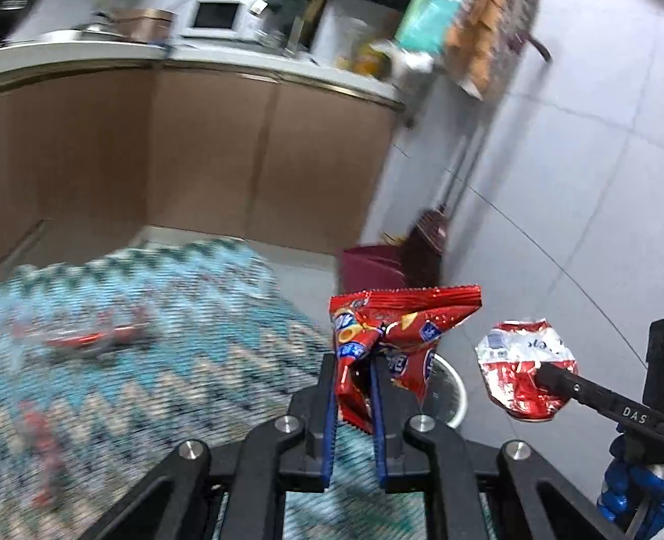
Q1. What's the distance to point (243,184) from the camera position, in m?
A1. 1.13 m

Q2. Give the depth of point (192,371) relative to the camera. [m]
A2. 0.29 m

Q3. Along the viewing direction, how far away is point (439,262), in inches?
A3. 27 in

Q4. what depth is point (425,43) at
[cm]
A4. 68 cm

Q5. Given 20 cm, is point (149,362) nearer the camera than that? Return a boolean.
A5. False

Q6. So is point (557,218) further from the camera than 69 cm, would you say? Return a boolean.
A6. False

